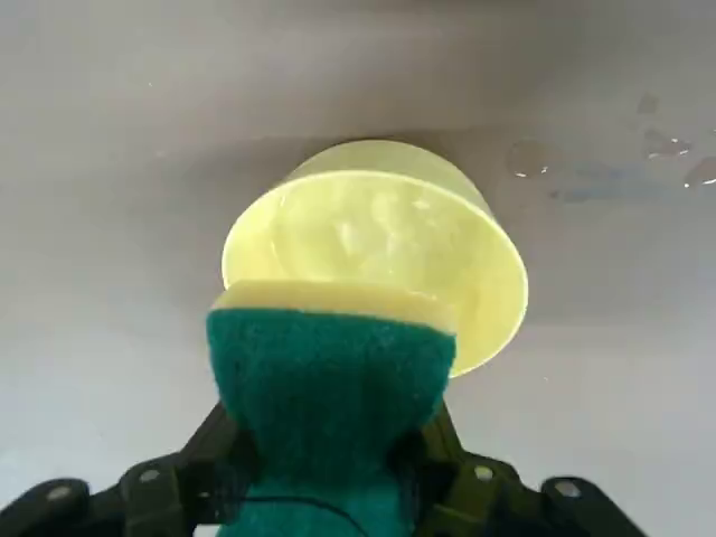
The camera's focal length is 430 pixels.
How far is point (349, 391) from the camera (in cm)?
11.1
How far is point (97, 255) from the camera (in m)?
0.239
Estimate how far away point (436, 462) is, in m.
0.104
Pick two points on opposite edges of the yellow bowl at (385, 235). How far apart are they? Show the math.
True span ≈ 9.9 cm
Edge pixels: (263, 194), (527, 297)
Span in the image = √((527 - 263)² + (297 - 194)²) = 283 px
